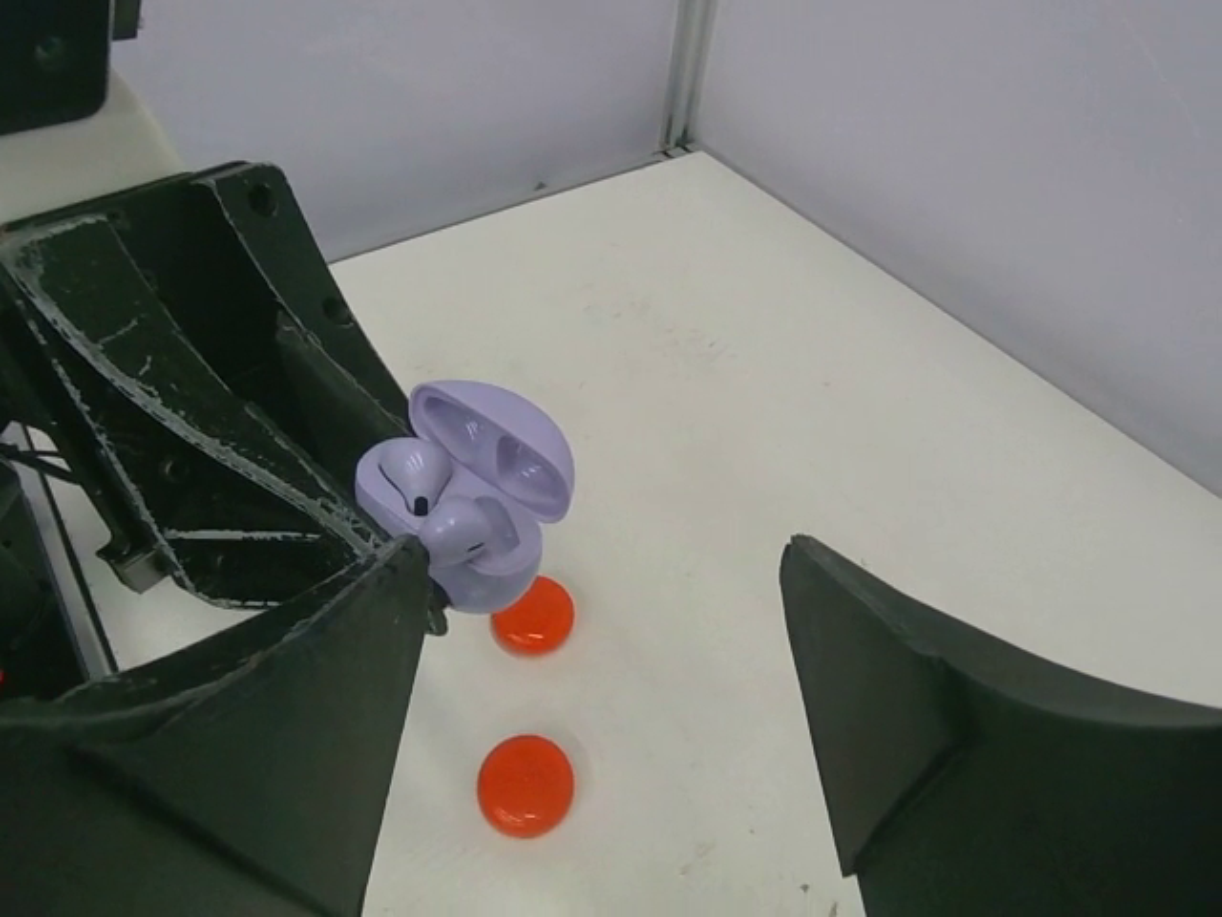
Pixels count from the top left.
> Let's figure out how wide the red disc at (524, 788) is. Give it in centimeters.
about 4.8 centimeters
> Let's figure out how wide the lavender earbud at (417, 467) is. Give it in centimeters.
about 1.4 centimeters
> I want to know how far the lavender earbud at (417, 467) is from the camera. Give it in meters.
about 0.168 meters
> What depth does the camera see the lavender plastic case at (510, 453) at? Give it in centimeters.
about 16.9 centimeters
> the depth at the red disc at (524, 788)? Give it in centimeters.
about 36.8 centimeters
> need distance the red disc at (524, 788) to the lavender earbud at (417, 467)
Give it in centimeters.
about 25.6 centimeters
